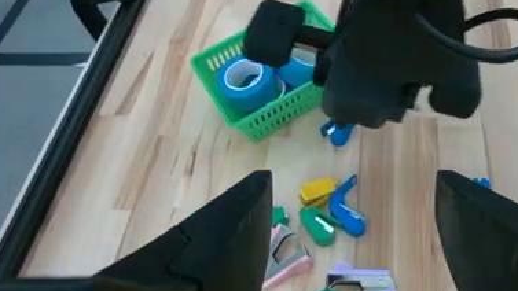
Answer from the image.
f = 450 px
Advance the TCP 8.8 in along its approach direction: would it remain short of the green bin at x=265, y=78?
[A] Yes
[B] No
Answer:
[A] Yes
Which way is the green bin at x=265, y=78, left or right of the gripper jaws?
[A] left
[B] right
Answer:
[A] left
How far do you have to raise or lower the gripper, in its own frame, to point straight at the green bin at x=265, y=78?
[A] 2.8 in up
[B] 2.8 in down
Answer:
[B] 2.8 in down
